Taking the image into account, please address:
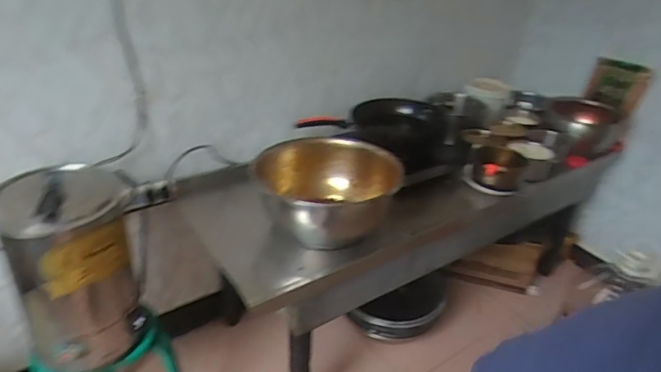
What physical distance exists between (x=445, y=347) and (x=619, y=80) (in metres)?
1.129

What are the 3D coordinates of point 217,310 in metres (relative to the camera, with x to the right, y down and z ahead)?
(-0.384, 0.420, 1.586)

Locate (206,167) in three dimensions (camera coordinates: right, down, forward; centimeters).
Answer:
(-36.2, -5.4, 136.6)

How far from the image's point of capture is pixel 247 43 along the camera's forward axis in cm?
139.9

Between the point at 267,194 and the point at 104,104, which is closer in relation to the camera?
the point at 267,194

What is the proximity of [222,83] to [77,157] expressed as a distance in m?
0.458

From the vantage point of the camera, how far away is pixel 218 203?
1.267 m

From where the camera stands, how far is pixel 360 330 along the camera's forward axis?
1516 millimetres

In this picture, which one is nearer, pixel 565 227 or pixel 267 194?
pixel 267 194

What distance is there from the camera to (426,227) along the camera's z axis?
1271 millimetres

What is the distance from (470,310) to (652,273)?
1.895ft

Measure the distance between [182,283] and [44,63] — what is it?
0.761 meters

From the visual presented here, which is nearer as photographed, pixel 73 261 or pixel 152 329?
pixel 73 261

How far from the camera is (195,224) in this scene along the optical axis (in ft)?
3.992

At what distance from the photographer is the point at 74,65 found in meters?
1.108

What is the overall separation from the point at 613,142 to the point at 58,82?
5.526 feet

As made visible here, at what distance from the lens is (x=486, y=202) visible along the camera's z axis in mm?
1358

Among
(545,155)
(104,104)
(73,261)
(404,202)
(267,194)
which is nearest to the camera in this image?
(73,261)

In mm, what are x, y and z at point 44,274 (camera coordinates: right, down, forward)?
(-556, 173, 910)

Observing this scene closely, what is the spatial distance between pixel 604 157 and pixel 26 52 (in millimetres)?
1734

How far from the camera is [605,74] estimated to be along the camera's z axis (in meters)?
1.653

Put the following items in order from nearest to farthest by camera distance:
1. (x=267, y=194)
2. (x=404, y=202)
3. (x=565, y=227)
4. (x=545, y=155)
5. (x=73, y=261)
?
(x=73, y=261) < (x=267, y=194) < (x=404, y=202) < (x=545, y=155) < (x=565, y=227)

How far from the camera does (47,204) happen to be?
0.867 meters
